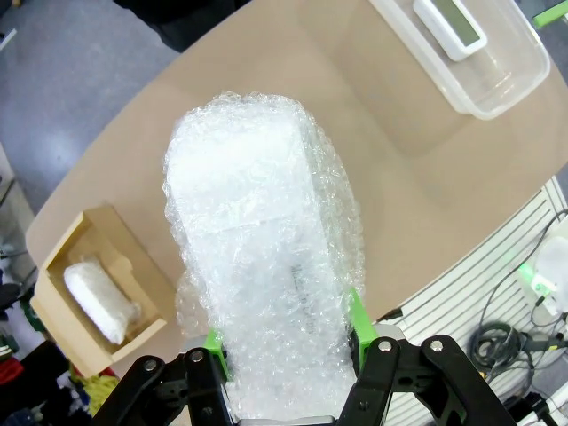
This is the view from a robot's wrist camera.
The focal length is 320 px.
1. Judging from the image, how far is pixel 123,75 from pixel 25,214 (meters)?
1.126 m or so.
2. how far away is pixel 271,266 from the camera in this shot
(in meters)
It's roughly 0.109 m from the lens.
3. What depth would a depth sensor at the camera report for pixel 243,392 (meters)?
Close to 0.121 m.
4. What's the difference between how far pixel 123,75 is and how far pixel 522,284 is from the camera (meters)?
0.778 m farther.
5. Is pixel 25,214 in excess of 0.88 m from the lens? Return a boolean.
True
